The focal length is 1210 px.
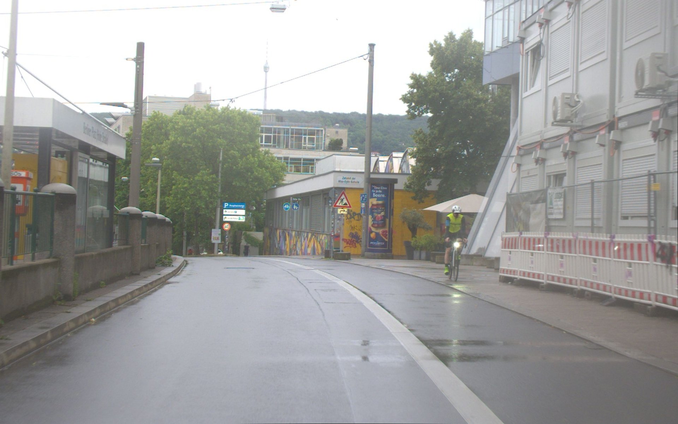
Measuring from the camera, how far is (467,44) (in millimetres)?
62772

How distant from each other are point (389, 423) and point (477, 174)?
176ft

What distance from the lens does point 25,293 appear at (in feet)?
45.7

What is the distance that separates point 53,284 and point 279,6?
29.4 meters

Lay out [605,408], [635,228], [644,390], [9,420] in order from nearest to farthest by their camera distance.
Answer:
1. [9,420]
2. [605,408]
3. [644,390]
4. [635,228]

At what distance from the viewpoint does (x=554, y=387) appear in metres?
10.0

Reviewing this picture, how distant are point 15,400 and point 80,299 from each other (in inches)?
306

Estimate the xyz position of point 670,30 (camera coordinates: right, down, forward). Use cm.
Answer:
(487, -256, 1764)

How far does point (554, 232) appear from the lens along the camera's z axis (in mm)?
23354

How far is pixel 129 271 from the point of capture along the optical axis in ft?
76.4

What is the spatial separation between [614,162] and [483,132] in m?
40.8

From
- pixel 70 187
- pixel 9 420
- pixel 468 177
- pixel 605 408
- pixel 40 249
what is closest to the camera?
pixel 9 420

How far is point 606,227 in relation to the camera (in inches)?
811

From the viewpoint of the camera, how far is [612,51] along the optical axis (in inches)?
816

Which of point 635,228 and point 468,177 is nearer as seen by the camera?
point 635,228

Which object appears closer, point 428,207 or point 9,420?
point 9,420

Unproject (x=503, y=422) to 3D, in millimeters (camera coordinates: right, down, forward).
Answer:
(1159, 1482, 8401)

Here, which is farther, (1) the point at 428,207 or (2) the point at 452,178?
(2) the point at 452,178

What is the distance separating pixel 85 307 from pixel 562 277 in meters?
10.5

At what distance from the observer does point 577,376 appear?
34.3 feet

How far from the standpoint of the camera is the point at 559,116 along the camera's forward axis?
24.6 meters

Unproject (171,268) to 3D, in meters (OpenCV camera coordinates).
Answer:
(-3.96, 1.43, 28.92)

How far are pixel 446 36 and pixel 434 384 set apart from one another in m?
55.9
